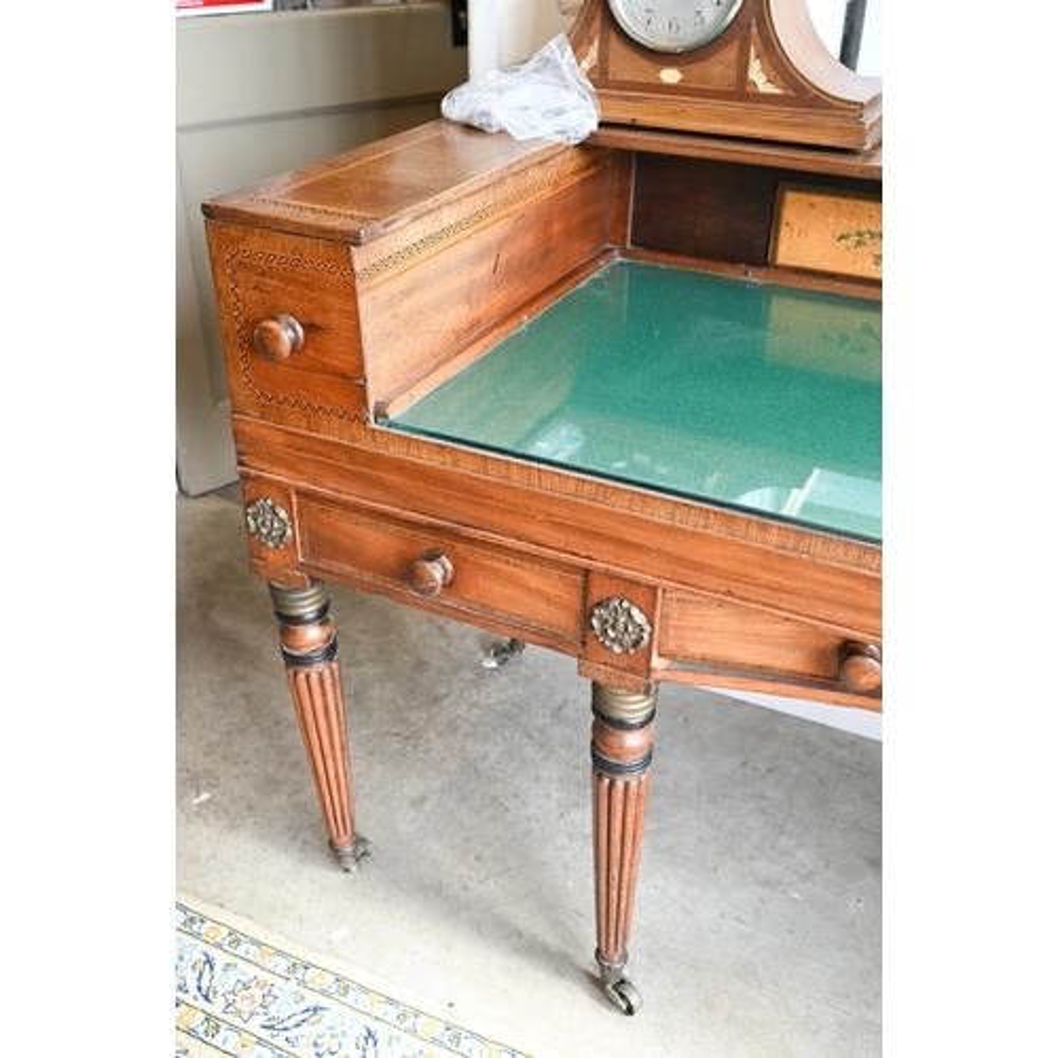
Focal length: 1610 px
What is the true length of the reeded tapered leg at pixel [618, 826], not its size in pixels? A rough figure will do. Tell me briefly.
Somewhere around 0.4m.
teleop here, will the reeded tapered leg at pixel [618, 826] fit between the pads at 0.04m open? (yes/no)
no
